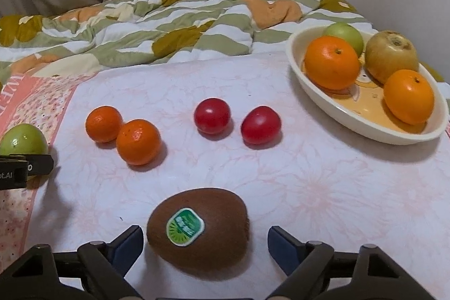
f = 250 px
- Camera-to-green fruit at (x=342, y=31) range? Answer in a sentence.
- The distance from the camera to the green fruit at (x=342, y=31) is 22.0 cm.
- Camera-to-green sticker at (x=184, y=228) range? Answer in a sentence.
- The distance from the camera to the green sticker at (x=184, y=228) is 13.3 cm.
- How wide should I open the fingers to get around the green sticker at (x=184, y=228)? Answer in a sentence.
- The estimated width of the green sticker at (x=184, y=228) is 2.0 cm.
